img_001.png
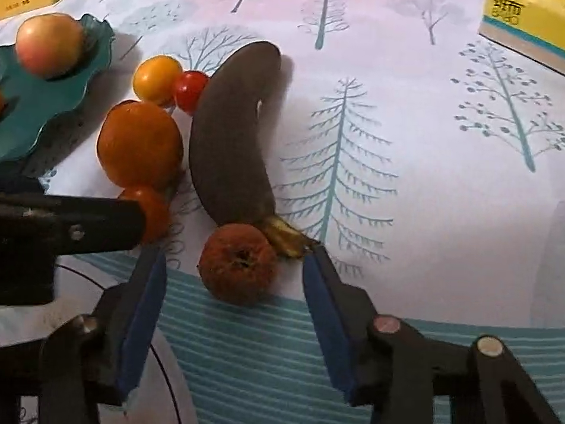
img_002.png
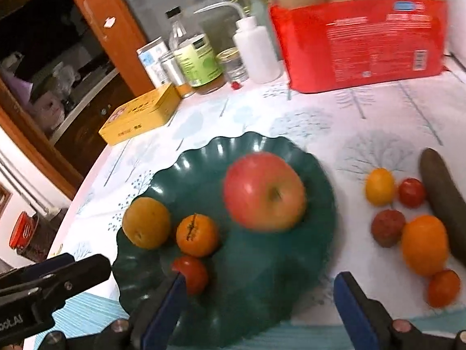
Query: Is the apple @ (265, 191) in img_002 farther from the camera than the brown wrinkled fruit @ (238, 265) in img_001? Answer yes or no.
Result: Yes.
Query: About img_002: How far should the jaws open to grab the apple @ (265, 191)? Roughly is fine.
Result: Approx. 7 centimeters.
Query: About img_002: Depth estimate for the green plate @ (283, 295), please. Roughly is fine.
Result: Approx. 18 centimeters.
